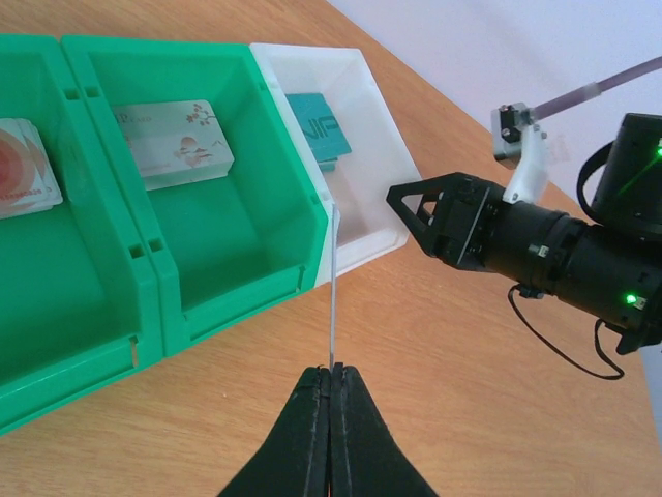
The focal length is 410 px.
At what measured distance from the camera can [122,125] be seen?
0.269 m

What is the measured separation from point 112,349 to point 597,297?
0.279 m

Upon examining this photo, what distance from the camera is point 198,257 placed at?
0.298 metres

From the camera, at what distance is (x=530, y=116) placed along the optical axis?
0.289 m

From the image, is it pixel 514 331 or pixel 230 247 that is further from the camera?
pixel 514 331

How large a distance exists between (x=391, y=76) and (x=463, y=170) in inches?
6.32

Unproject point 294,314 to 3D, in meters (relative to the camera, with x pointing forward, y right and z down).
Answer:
(0.335, -0.028, 0.057)

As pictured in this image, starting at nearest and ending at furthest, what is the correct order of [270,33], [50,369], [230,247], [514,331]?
[50,369]
[230,247]
[270,33]
[514,331]

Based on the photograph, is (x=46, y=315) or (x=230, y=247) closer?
(x=46, y=315)

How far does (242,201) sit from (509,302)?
37.7cm

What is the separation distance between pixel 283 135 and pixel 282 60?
3.02 inches

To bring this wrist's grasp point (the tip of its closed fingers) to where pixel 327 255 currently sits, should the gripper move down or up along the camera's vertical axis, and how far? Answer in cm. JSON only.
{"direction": "up", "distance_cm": 2.7}

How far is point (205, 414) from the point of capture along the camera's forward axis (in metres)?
0.271

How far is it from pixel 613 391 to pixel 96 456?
696 mm

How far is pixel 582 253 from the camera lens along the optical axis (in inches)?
9.85

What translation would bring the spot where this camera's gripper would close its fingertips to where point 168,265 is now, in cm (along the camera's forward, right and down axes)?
(11.0, -8.2, -2.4)

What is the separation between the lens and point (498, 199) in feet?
0.950

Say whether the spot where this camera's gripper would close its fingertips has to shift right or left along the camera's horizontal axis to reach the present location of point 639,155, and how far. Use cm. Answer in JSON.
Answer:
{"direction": "right", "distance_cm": 16.7}

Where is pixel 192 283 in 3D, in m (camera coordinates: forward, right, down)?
(0.290, -0.097, 0.027)

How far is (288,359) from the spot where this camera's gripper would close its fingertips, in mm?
233

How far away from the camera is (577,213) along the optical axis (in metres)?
0.748

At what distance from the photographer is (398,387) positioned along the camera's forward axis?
1.227 feet

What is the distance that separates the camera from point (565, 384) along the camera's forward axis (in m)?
0.541

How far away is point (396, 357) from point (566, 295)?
0.170 metres

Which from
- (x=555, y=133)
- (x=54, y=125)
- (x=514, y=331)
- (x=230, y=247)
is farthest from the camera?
(x=555, y=133)

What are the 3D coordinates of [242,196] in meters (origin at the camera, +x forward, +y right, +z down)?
(0.330, -0.069, -0.040)

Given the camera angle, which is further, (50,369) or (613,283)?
(613,283)
